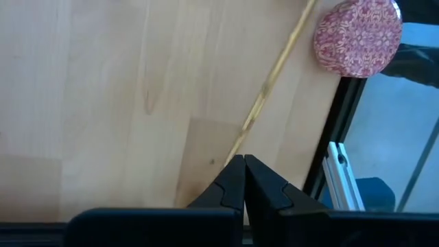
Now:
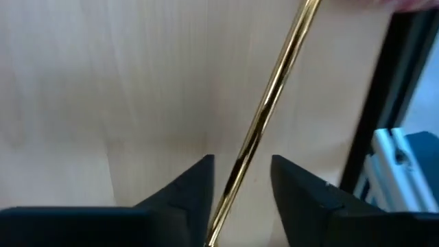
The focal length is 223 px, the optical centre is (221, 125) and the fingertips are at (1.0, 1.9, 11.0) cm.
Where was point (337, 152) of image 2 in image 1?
[307, 152]
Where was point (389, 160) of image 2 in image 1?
[335, 160]
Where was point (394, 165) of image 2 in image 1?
[338, 163]
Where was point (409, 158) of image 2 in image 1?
[346, 160]
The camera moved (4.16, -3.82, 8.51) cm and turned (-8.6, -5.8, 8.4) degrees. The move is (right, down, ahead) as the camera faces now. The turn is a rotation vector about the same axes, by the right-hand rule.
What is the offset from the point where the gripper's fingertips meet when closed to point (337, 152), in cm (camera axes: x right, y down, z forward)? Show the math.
In image 1: (307, 152)
Lens distortion: small
Corrected for the turn = (307, 152) rotated by (8.6, 5.8, -8.4) degrees = (334, 104)
Disparity in y = 104 - 152 = -48 px
Pixels from centre = 104 - 125 = -21 px
Depth = (focal length * move down - pixels from centre * move ahead) / disparity = (223 * (-3.82) - (-21) * 8.51) / (-48) = (-851.86 - (-178.71)) / (-48) = -673.15 / (-48) = 14.0 cm
Right of the camera = (x - centre x) * depth / focal length = (337 - 221) * 14.0 / 223 = 7.3 cm
Down from the camera = (y - centre y) * depth / focal length = (152 - 125) * 14.0 / 223 = 1.7 cm
Offset = (right, down, depth) - fingertips = (7.3, 1.7, 14.0) - (1.0, 1.9, 11.0) = (6.3, -0.2, 3.0) cm
Would closing now pinch that exact spot? no
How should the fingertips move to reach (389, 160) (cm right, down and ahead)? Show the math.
In image 1: (335, 160)
Lens distortion: small
Corrected for the turn = (335, 160) rotated by (8.6, 5.8, -8.4) degrees = (366, 108)
Disparity in y = 108 - 160 = -52 px
Pixels from centre = 108 - 125 = -17 px
Depth = (focal length * move down - pixels from centre * move ahead) / disparity = (223 * (-3.82) - (-17) * 8.51) / (-52) = (-851.86 - (-144.67)) / (-52) = -707.19 / (-52) = 13.6 cm
Right of the camera: about 10.4 cm
Down from the camera: about 2.2 cm
Offset = (right, down, depth) - fingertips = (10.4, 2.2, 13.6) - (1.0, 1.9, 11.0) = (9.4, 0.3, 2.6) cm
Would closing now pinch that exact spot? no
